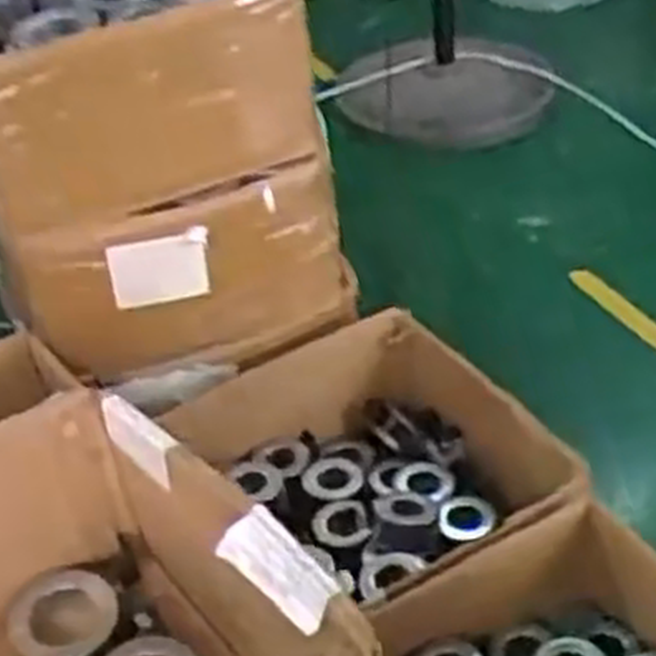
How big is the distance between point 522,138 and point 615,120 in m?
0.176

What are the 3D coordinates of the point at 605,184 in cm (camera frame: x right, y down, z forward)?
(46.2, -23.8, 192.7)

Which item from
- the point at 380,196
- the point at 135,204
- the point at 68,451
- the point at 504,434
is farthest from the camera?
the point at 380,196

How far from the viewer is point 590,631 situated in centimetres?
99.3

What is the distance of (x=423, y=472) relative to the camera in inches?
45.94

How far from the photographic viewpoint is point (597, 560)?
97.8cm

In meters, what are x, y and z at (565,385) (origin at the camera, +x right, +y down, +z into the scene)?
(0.418, 0.100, 2.015)

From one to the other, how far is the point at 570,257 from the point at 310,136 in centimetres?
89.7

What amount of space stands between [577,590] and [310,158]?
0.464 metres

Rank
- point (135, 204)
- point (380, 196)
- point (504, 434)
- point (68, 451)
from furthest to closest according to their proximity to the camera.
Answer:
1. point (380, 196)
2. point (504, 434)
3. point (135, 204)
4. point (68, 451)

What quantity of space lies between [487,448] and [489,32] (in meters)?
1.330

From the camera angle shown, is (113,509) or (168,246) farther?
(168,246)

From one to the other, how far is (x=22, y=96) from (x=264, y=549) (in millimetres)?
430

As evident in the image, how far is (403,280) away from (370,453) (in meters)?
0.710

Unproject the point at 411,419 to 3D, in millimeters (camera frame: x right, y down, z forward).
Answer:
(89, 97, 1220)

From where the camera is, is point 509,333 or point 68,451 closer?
point 68,451

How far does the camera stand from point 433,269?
189.0cm

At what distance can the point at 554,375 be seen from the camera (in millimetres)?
2008

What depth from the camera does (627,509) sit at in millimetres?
2051

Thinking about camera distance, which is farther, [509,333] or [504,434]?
[509,333]

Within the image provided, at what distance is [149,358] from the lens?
1125 millimetres

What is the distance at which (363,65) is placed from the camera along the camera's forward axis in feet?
7.186

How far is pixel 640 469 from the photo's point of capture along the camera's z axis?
2054 millimetres
